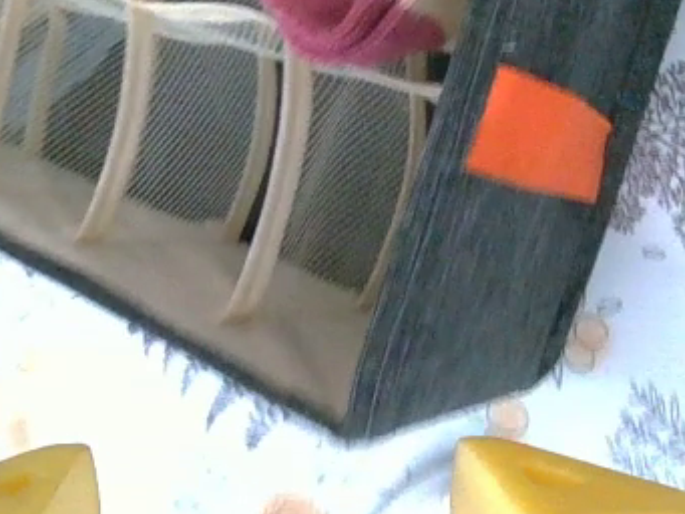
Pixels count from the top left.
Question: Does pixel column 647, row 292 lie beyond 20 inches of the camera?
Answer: No

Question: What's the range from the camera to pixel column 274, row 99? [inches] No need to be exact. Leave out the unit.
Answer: 11

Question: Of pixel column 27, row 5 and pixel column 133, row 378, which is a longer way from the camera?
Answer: pixel column 133, row 378

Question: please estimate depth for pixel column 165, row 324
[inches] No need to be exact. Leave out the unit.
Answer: 8

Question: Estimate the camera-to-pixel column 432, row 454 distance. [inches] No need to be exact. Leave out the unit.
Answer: 10

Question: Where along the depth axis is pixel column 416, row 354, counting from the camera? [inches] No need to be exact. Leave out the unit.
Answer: 6

